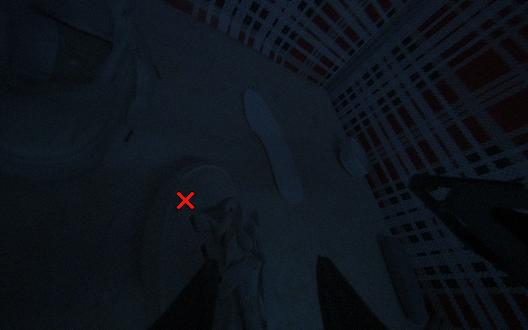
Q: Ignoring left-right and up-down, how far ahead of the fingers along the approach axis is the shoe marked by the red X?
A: 3.5 in
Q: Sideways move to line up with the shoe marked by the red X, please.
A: 3.2 in to the left
